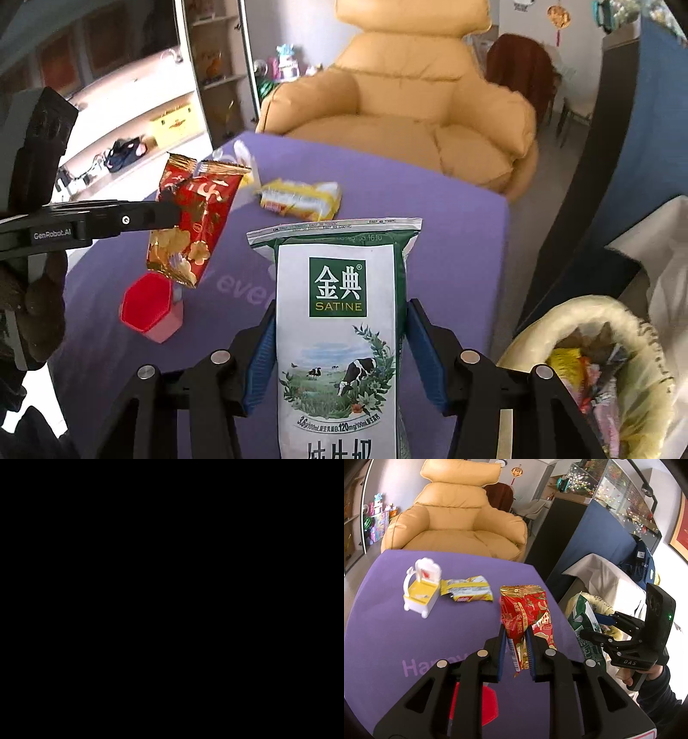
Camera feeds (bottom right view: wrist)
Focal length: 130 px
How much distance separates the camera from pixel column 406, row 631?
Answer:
6.3 inches
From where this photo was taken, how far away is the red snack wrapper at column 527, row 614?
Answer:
4.3 inches
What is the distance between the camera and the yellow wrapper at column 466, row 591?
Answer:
9.8 inches
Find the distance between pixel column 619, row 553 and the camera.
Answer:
25.5 inches
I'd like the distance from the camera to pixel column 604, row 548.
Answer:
24.3 inches
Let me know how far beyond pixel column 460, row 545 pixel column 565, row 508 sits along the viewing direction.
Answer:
5.0 inches
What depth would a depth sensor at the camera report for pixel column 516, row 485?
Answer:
116.7 inches
